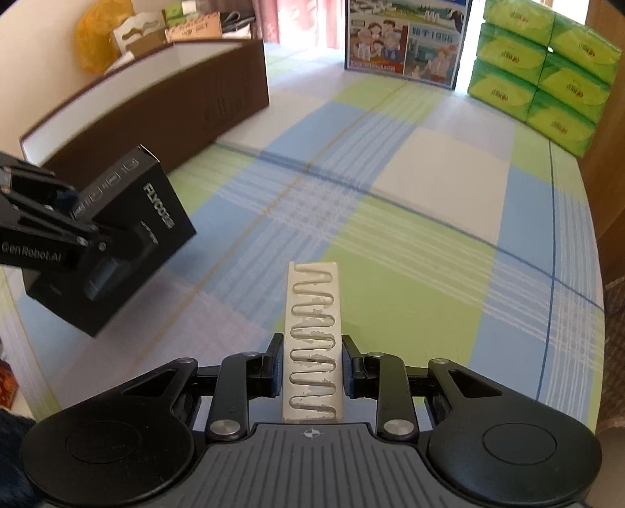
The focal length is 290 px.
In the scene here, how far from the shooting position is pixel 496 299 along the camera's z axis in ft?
0.73

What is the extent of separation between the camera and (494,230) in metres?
0.27

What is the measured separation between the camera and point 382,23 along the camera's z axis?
0.41 meters

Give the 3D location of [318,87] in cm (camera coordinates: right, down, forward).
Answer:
(1.0, -29.1, 46.0)

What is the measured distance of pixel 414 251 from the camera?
10.05 inches

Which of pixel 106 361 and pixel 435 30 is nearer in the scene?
pixel 106 361

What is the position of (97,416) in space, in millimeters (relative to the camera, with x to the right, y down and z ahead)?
(-51, 37, 48)

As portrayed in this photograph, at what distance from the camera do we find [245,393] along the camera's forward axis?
2.76 inches

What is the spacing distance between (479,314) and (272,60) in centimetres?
64.7

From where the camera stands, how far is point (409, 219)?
278 mm

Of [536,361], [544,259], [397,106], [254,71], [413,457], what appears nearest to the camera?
[413,457]

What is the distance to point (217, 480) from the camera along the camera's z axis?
1.54 inches

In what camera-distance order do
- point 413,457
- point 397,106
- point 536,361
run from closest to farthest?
1. point 413,457
2. point 536,361
3. point 397,106

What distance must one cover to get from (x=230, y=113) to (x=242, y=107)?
21 mm

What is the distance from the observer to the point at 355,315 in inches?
8.71

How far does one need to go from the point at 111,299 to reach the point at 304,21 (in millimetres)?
1678

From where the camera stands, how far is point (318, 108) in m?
0.41

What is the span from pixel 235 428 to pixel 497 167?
0.41 metres

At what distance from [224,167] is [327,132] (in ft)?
0.47

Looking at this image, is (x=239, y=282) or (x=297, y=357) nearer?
(x=297, y=357)

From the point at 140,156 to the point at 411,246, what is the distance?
236 millimetres

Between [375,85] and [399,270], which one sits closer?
[399,270]

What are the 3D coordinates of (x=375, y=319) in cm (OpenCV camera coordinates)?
(4.8, 4.9, 21.9)
